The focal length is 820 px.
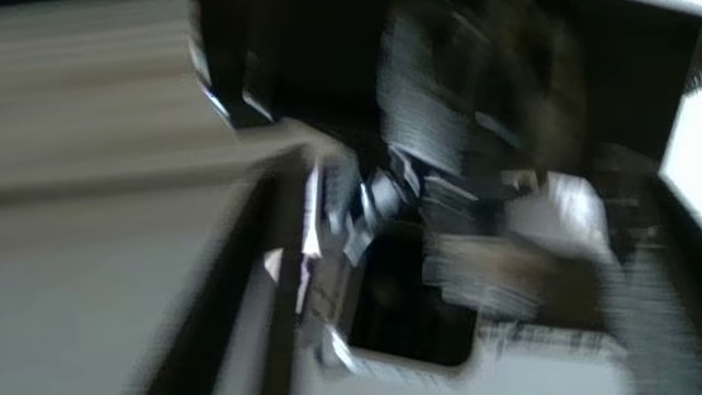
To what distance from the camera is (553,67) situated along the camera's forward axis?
7.97 inches

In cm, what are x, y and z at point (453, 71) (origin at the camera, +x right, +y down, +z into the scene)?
(2.6, -3.2, 20.6)

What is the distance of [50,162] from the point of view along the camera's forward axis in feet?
8.940

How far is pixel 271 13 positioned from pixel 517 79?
0.217 ft

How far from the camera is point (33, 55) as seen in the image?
2.522 meters

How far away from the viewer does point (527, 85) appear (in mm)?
203

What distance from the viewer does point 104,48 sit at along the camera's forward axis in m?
2.526

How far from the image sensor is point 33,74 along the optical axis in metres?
2.554

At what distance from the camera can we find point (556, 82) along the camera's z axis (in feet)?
0.668

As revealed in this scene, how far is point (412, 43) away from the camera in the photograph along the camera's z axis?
0.211m

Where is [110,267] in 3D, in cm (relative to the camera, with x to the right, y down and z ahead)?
(-76.7, 22.4, 269.4)

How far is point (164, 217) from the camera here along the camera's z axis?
2.789m

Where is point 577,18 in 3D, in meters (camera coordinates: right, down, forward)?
(0.056, -0.045, 0.203)

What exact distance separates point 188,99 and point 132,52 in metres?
0.223
